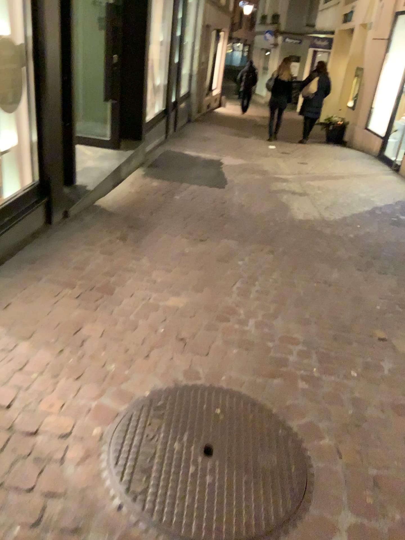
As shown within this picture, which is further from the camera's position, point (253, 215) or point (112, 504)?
point (253, 215)

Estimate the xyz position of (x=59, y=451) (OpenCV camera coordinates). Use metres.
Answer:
(-0.47, 0.62, 1.50)

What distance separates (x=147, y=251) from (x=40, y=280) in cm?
86

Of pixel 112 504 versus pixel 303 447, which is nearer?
pixel 112 504

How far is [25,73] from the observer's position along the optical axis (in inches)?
111

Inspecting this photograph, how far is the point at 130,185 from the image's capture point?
4.77 m

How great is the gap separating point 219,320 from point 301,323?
49cm

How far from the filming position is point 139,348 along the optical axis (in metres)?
2.11

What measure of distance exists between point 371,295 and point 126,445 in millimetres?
2097

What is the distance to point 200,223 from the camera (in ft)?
13.0

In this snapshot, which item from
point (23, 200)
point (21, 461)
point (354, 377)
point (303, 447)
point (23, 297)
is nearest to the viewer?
point (21, 461)

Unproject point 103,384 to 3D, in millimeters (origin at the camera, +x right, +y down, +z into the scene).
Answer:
(-403, 490, 1841)

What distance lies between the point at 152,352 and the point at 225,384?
0.38m

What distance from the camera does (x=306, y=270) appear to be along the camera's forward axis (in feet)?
11.0

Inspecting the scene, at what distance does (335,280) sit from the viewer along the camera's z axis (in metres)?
3.23

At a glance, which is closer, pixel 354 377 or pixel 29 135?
pixel 354 377

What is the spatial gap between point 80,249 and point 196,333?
3.95 feet

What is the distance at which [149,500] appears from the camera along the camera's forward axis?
137 centimetres

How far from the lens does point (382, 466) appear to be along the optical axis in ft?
5.34

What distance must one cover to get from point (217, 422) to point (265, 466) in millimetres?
258

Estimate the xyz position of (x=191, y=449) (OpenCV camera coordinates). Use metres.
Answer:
(-0.03, 0.65, 1.59)

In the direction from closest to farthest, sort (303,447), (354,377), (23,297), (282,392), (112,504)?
(112,504) → (303,447) → (282,392) → (354,377) → (23,297)

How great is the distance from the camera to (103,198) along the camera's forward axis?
4211mm
